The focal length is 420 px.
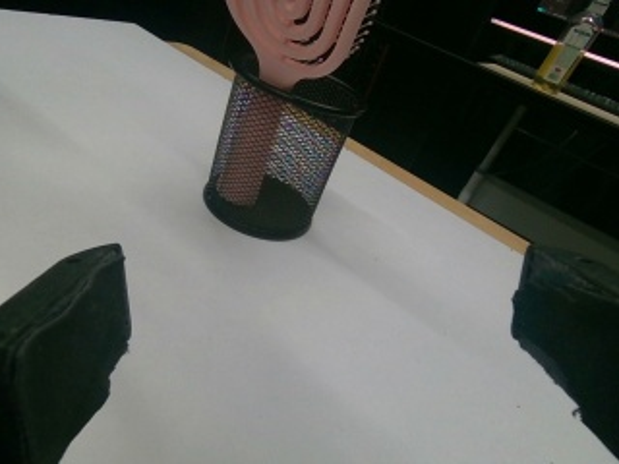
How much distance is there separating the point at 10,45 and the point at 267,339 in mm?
412

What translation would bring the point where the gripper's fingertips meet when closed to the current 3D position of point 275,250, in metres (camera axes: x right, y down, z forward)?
(-0.025, 0.004, 0.168)

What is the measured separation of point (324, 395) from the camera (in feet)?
0.653

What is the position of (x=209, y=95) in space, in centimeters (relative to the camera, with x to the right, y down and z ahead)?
(-11.6, -15.9, 48.2)

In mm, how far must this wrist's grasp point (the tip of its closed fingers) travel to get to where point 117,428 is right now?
107

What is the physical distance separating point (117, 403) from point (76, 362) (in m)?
0.112

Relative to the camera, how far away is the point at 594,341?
7.1cm

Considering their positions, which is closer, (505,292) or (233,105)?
(233,105)

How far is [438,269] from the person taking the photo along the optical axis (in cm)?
33.8

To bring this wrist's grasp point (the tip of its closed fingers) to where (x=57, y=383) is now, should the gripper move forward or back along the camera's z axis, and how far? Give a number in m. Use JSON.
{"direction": "back", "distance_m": 0.053}

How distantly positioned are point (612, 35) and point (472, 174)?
0.578 m

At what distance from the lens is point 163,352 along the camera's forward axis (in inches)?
7.29

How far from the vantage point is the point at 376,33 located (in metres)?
1.167

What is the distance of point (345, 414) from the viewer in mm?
195

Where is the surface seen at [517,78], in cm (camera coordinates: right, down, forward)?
(54.4, -40.5, 113.3)

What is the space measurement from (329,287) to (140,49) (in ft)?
1.460

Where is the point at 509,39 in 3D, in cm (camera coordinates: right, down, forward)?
(66.6, -64.4, 143.8)

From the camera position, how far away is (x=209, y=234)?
0.878 feet

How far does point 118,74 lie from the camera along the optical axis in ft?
1.438

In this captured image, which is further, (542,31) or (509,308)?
(542,31)

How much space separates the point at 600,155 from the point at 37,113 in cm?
173.5

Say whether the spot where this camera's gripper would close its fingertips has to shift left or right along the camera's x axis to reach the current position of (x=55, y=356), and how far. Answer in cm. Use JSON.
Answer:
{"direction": "left", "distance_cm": 4.0}

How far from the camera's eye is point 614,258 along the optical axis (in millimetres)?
1533

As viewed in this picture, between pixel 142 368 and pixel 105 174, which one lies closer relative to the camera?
pixel 142 368

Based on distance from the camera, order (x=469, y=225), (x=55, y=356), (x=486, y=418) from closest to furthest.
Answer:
(x=55, y=356)
(x=486, y=418)
(x=469, y=225)

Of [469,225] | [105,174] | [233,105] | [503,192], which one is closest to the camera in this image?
[233,105]

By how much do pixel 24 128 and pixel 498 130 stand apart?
1599mm
